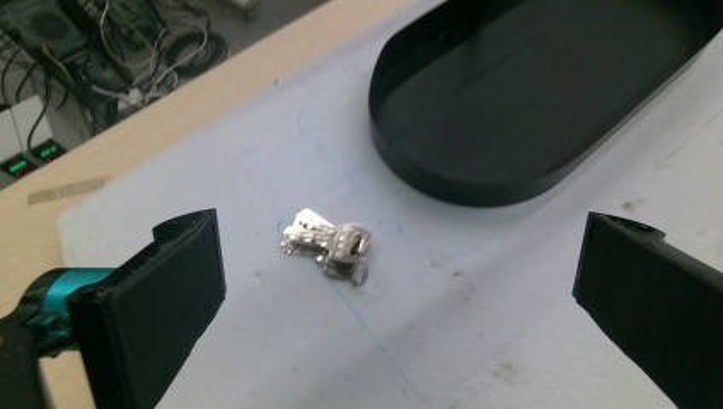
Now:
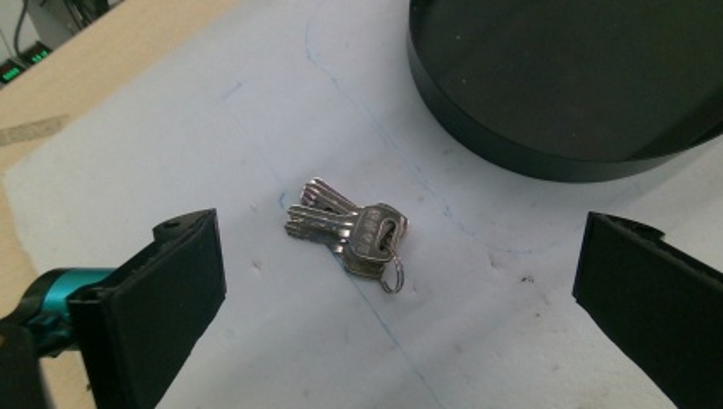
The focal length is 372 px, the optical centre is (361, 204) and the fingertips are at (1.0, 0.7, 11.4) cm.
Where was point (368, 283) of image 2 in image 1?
[342, 283]
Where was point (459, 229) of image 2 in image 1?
[408, 242]
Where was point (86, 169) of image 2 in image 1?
[126, 210]
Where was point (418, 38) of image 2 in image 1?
[376, 118]
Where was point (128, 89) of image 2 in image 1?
[164, 155]
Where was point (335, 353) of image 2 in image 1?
[317, 336]
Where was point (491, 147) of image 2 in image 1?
[430, 184]
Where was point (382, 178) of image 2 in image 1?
[352, 209]
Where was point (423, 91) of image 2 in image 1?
[381, 151]
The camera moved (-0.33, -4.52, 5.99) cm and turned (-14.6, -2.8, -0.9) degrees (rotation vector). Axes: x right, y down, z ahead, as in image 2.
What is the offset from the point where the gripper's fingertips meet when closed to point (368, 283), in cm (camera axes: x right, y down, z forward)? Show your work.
In image 1: (342, 283)
Lens distortion: small
Corrected for the turn = (342, 283) rotated by (14.6, 2.8, 0.9) degrees = (360, 187)
Shift in y = 187 - 283 = -96 px
Pixels from centre = 187 - 204 = -17 px
Depth = (focal length × move down - pixels from centre × move ahead) / shift = (372 × (-4.52) - (-17) × 5.99) / (-96) = (-1681.44 - (-101.83)) / (-96) = -1579.61 / (-96) = 16.5 cm
Right of the camera = (x - centre x) × depth / focal length = (368 - 361) × 16.5 / 372 = 0.3 cm
Down from the camera = (y - centre y) × depth / focal length = (283 - 204) × 16.5 / 372 = 3.5 cm
Offset = (right, down, depth) - fingertips = (0.3, 3.5, 16.5) - (1.0, 0.7, 11.4) = (-0.7, 2.8, 5.1) cm
If I closed now, would that point be between the fingertips? no
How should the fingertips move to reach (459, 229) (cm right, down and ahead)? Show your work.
In image 1: (408, 242)
Lens distortion: small
Corrected for the turn = (408, 242) rotated by (14.6, 2.8, 0.9) degrees = (427, 147)
Shift in y = 147 - 229 = -82 px
Pixels from centre = 147 - 204 = -57 px
Depth = (focal length × move down - pixels from centre × move ahead) / shift = (372 × (-4.52) - (-57) × 5.99) / (-82) = (-1681.44 - (-341.43)) / (-82) = -1340.01 / (-82) = 16.3 cm
Right of the camera = (x - centre x) × depth / focal length = (459 - 361) × 16.3 / 372 = 4.3 cm
Down from the camera = (y - centre y) × depth / focal length = (229 - 204) × 16.3 / 372 = 1.1 cm
Offset = (right, down, depth) - fingertips = (4.3, 1.1, 16.3) - (1.0, 0.7, 11.4) = (3.3, 0.4, 4.9) cm
If I closed now, would that point be between the fingertips? no
